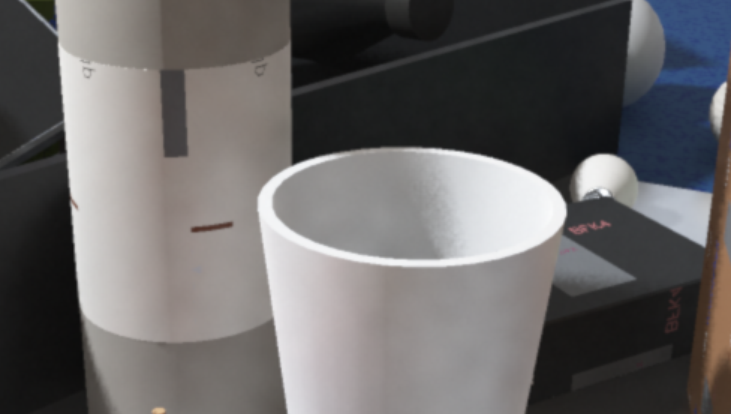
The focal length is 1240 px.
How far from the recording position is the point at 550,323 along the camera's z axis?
1.219 feet

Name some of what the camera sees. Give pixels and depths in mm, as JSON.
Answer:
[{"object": "cup", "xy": [408, 338], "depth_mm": 263}, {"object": "bulb", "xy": [604, 180], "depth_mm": 494}]

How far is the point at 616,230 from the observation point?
1.427ft

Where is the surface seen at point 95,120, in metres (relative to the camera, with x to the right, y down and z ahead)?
(-0.068, -0.022, 0.315)

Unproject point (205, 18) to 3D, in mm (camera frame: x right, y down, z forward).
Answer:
(-38, -45, 301)

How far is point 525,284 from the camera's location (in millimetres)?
267

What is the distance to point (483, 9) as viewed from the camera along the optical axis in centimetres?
61.4

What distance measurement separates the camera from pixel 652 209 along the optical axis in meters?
0.525

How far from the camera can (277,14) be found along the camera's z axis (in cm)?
31.7

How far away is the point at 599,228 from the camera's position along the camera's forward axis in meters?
0.436

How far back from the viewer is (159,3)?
0.297 metres
